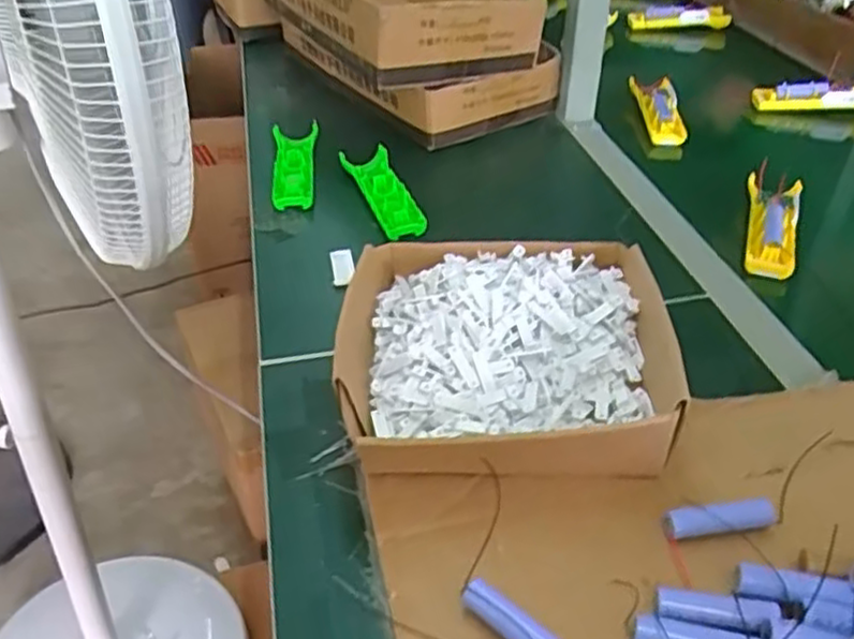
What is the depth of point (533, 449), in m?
0.542
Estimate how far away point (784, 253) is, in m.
0.760
